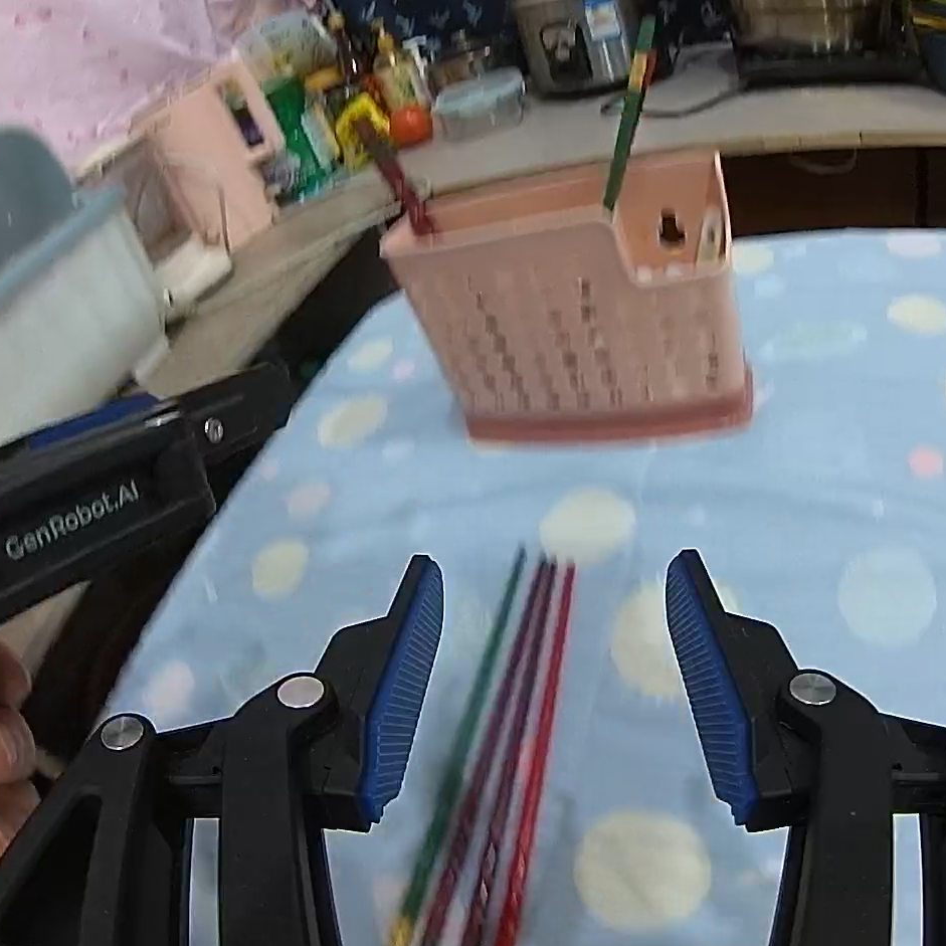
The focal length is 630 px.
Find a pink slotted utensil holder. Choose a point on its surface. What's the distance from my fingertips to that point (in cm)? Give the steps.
Where the fingertips would meet: pixel (559, 590), depth ~ 12.9 cm
Pink slotted utensil holder: pixel (581, 327), depth ~ 32.5 cm
Forward = object depth - fingertip depth = 32.5 - 12.9 = 19.6 cm
Right of the fingertips ~ 1.3 cm
Down from the fingertips ~ -8.4 cm
Distance = sqrt(forward**2 + right**2 + down**2) = sqrt(19.6**2 + 1.3**2 + (-8.4)**2) = 21.4 cm
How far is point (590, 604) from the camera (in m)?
0.293
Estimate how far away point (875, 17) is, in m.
0.668
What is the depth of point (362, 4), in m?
1.116
